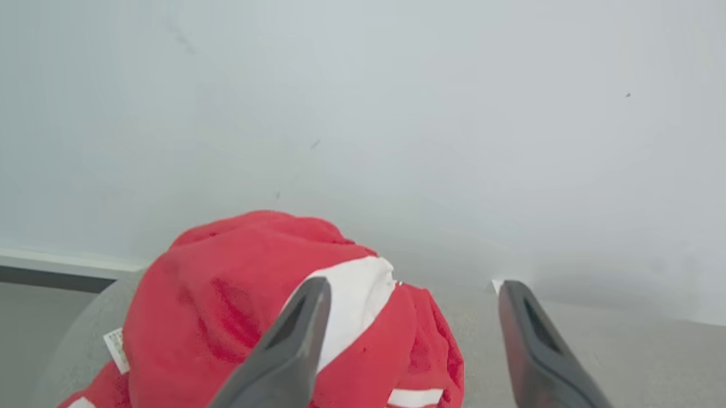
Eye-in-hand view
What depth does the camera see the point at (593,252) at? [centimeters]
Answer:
60.5 cm.
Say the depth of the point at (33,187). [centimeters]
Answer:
55.7 cm.
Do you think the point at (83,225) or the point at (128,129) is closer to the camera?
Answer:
The point at (128,129).
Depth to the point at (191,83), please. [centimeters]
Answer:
47.4 cm.
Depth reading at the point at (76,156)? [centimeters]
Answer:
52.8 cm.
